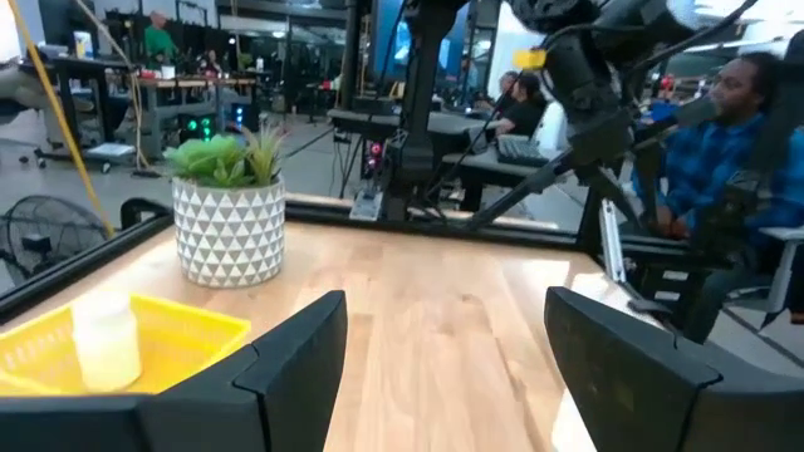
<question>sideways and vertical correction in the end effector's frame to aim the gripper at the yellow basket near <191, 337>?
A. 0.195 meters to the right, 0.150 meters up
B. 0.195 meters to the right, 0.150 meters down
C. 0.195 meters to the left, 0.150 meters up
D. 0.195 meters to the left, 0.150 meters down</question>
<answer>D.</answer>
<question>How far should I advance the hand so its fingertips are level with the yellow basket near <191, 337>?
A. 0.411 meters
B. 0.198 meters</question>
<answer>B.</answer>
